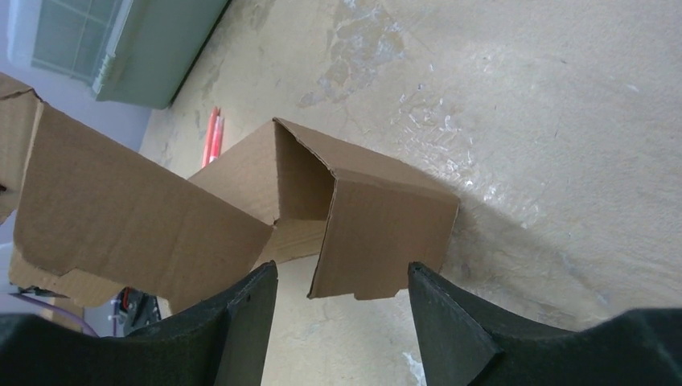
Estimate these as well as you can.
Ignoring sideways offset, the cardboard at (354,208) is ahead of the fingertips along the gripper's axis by 12 millimeters.
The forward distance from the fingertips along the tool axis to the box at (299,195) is 35 millimeters.
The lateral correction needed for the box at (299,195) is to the left.
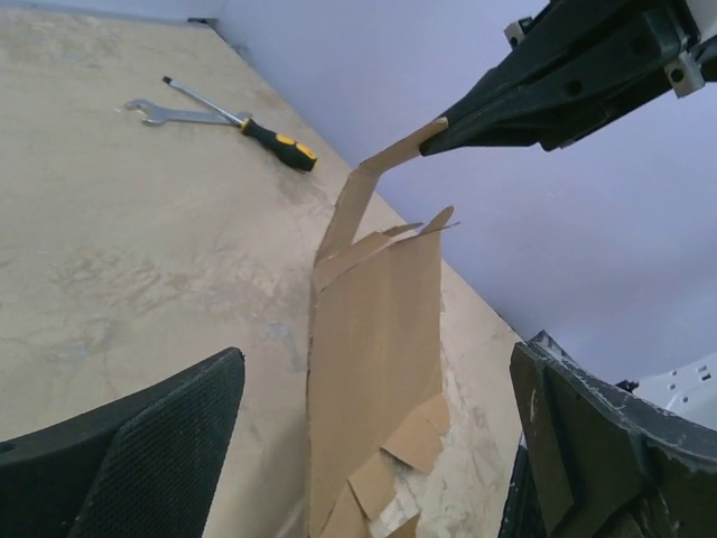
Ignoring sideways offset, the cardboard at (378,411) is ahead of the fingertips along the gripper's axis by 99 millimeters.
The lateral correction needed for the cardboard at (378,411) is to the left.
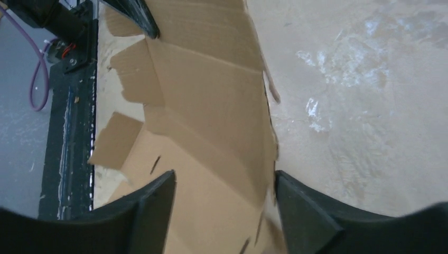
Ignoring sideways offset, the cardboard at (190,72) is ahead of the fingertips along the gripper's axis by 108 millimeters.
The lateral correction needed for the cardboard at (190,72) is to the left.
